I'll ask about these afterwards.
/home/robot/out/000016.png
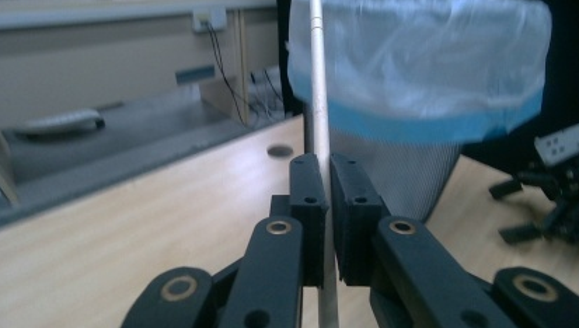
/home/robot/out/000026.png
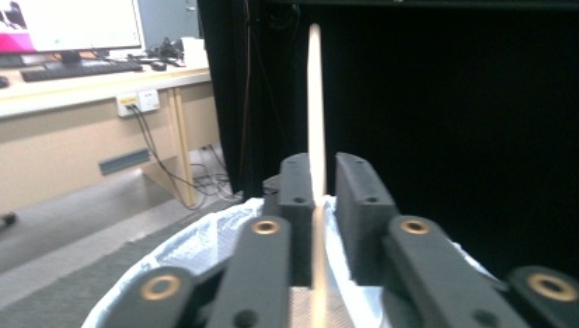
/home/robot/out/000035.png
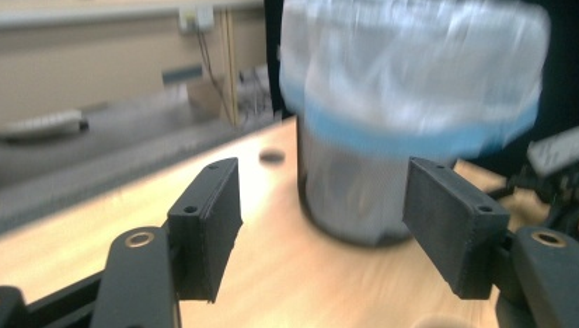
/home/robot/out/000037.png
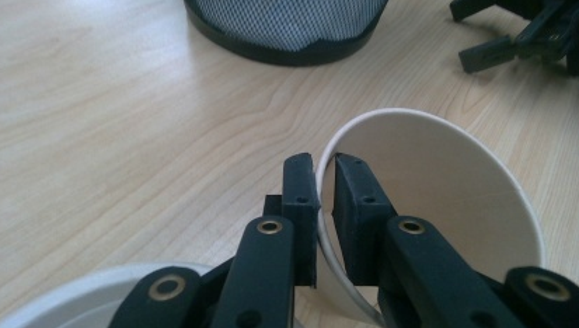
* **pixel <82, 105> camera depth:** 20.4 cm
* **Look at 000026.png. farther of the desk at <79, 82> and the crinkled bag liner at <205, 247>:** The desk
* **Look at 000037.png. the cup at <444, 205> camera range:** 15.1 cm
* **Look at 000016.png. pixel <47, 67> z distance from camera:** 117.3 cm
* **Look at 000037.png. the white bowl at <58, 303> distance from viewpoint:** 10.3 cm
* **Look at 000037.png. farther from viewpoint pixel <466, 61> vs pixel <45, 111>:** Pixel <466, 61>
